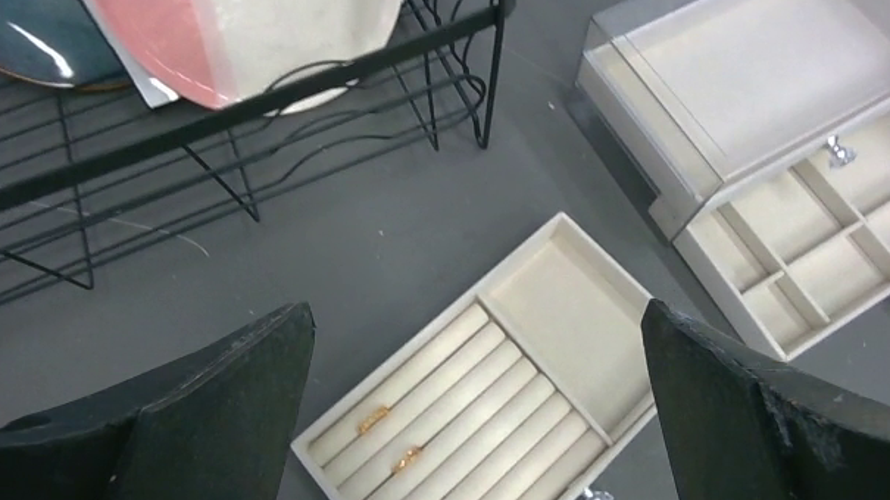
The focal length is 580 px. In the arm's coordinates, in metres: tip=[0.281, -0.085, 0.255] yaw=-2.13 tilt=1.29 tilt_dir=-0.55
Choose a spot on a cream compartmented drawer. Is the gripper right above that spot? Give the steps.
Cream compartmented drawer: pixel (481, 430)
Spot straight below the gripper: (486, 424)
Offset right in the image ≈ -0.003 m
Offset up in the image ≈ -0.003 m
Image right, in the arm's axes = (cos(yaw), sin(yaw)) = (cos(-2.13), sin(-2.13)) = (-0.531, -0.848)
Image up, in the arm's axes = (-sin(yaw), cos(yaw)) = (0.848, -0.531)
Move = offset right × image right + offset up × image up = -0.003 × (-0.531, -0.848) + (-0.003) × (0.848, -0.531) = (-0.001, 0.004) m
Target = tip + move = (0.281, -0.085) + (-0.001, 0.004) = (0.280, -0.081) m
Distance to move = √((-0.001)² + 0.004²) = 0.004 m
Lined up (within 0.02 m)? 0.004 < 0.02, so yes
